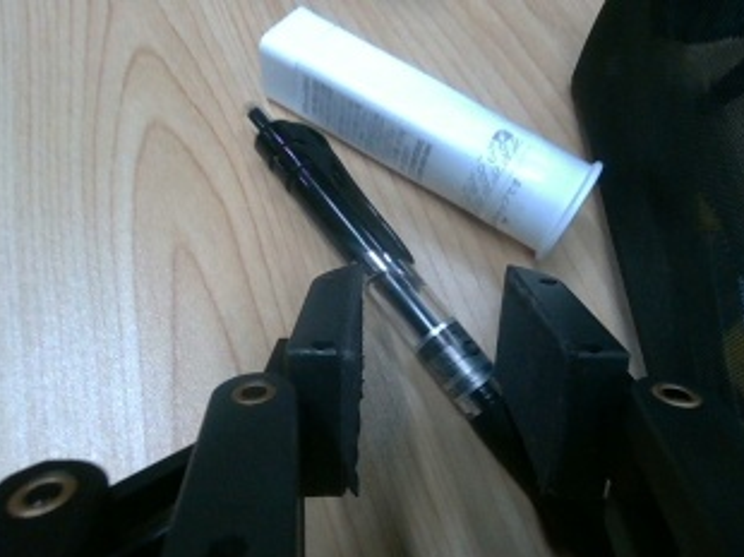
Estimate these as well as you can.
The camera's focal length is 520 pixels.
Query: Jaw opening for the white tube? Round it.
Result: about 2 centimeters
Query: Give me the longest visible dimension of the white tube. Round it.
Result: about 9 centimeters
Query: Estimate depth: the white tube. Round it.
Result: about 13 centimeters
